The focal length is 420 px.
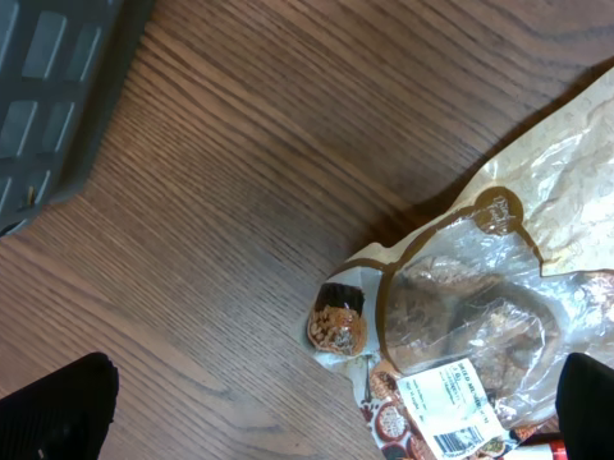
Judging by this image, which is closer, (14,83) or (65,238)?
(14,83)

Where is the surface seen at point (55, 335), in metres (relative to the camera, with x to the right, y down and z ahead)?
(-0.173, 0.073, 0.295)

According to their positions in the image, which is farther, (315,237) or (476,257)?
(315,237)

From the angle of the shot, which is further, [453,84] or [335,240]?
[335,240]

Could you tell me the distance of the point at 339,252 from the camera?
0.230 metres

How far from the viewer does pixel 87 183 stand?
0.263 meters

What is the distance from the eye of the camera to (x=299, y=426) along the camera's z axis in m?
0.261

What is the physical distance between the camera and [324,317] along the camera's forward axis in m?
0.200

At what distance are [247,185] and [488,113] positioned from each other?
5.17 inches

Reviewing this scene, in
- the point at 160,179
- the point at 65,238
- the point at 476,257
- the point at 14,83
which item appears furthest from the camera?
the point at 65,238

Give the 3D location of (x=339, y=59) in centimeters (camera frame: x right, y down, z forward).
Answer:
(1.7, -8.6, 20.9)

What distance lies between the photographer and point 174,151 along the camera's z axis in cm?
24.3

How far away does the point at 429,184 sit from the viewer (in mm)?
210

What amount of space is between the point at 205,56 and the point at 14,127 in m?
0.098

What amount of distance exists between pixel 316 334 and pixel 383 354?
3.5cm

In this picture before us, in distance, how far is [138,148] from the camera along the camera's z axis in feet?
0.816

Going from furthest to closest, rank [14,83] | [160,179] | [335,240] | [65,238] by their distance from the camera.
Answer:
[65,238] → [160,179] → [335,240] → [14,83]

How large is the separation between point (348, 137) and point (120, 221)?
0.492ft

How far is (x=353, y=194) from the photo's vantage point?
0.221 meters

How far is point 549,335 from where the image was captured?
0.188 meters

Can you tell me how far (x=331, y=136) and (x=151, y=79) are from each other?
0.108 metres

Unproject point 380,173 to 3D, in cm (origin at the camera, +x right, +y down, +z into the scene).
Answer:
(3.9, -3.0, 21.5)

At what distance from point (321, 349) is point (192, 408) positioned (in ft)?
0.411
